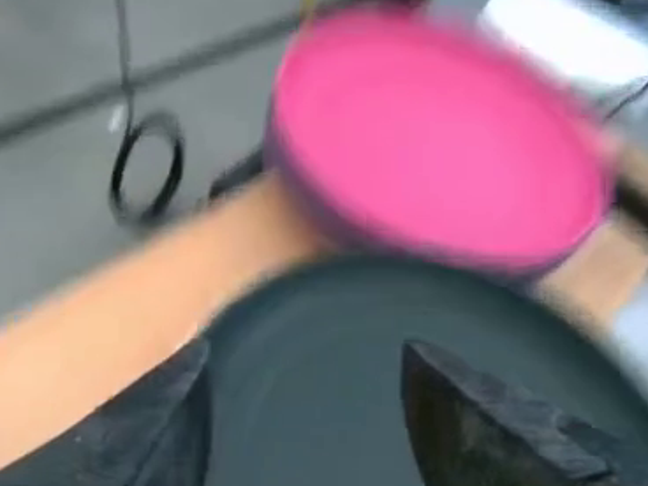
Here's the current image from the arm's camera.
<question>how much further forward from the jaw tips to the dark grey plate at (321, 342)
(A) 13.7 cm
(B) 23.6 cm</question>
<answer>A</answer>
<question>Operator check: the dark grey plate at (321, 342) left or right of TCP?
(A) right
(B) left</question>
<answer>A</answer>
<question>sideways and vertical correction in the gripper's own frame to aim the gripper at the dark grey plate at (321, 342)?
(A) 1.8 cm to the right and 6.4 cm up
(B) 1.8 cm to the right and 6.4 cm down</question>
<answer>B</answer>
